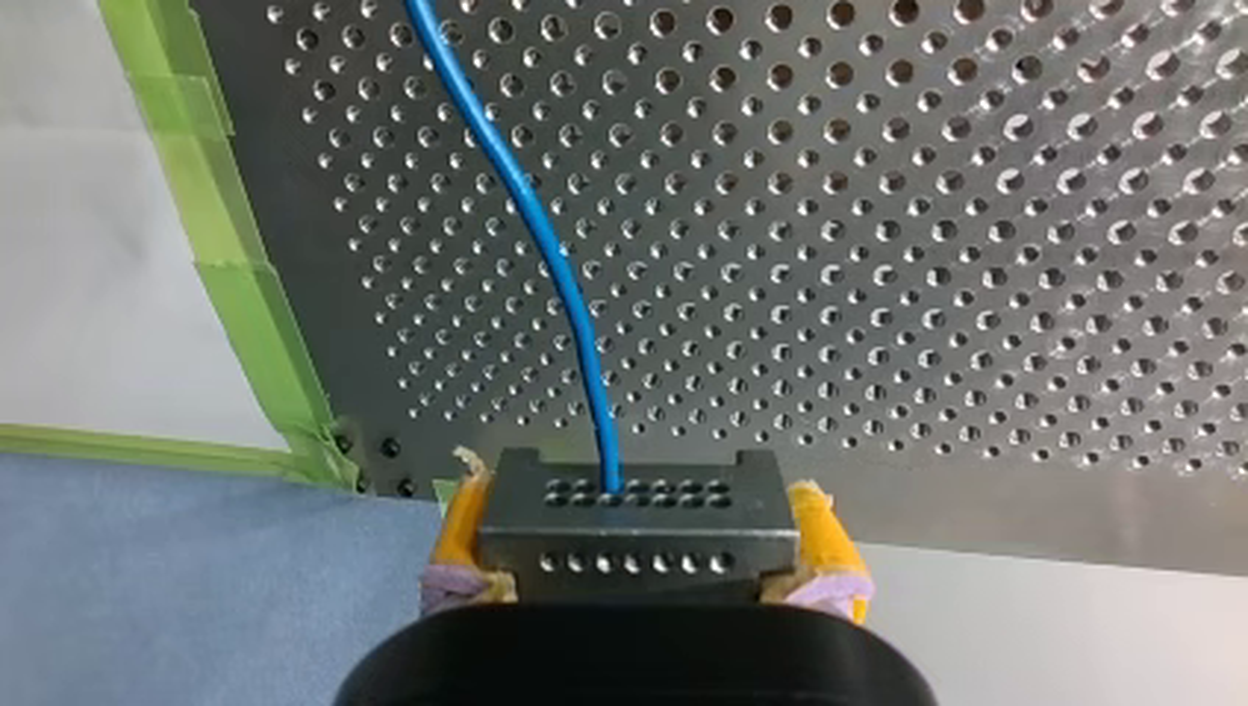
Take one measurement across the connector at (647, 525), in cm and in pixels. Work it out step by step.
Physical size ~ 4.0 cm
Edge pixels: (484, 523), (793, 527)
Size in pixels = sqrt((793 - 484)**2 + (527 - 523)**2) = 309 px
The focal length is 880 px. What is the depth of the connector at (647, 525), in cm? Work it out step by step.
Distance from the camera = focal length * physical size / size in pixels = 880 * 4.0 / 309 = 11.4 cm
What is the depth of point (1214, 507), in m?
0.387
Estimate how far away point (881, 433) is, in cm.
40.2
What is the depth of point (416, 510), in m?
0.579
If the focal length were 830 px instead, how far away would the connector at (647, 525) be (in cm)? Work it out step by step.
Distance from the camera = focal length * physical size / size in pixels = 830 * 4.0 / 309 = 10.7 cm
